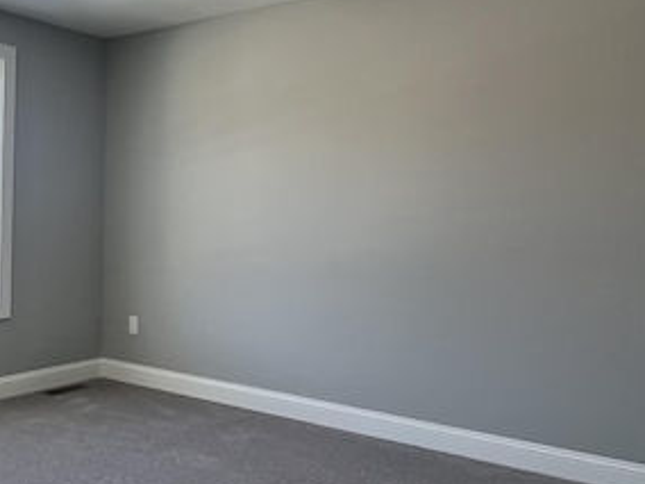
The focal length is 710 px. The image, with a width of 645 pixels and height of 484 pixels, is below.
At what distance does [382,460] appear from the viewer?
376 cm

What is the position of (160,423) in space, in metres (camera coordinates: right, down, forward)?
(-0.97, 1.06, 4.10)

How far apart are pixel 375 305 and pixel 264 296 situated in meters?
0.76

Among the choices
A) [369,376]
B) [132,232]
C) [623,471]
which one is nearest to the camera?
[623,471]

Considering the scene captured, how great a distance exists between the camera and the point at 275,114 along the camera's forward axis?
4.48m

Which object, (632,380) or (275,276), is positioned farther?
(275,276)

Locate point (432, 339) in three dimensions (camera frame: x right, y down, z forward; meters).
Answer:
(0.56, 0.52, 4.01)

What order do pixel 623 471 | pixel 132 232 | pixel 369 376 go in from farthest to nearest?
pixel 132 232, pixel 369 376, pixel 623 471

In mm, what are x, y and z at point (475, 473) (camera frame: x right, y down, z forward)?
(699, 1108, 3660)

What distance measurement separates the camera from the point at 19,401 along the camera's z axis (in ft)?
14.4

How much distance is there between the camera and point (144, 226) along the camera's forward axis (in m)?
5.01

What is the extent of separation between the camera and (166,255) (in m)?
4.92

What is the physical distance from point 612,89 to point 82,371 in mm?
3809

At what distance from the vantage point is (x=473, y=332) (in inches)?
154

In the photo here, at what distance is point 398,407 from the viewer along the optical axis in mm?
4113

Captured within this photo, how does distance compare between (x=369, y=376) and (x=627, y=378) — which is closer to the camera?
(x=627, y=378)

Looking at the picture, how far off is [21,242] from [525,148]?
10.4 ft

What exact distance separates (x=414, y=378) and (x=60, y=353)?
2.50 meters

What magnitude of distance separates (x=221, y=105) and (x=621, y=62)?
2.33m

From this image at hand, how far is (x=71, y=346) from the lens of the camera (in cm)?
497

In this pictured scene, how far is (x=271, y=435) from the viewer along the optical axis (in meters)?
4.04

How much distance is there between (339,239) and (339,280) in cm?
24

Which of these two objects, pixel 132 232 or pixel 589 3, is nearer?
pixel 589 3
